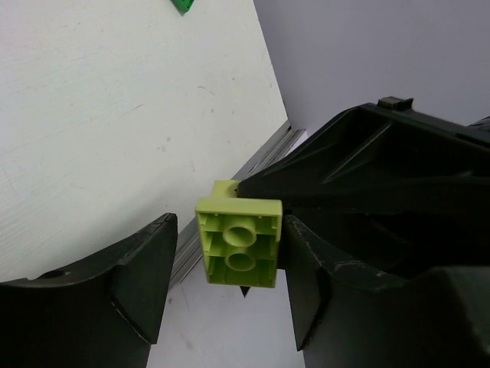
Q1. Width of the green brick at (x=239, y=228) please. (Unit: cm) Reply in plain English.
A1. I'd say 3.2 centimeters.

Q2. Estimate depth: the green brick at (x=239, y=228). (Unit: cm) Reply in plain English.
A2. About 12.2 centimeters from the camera.

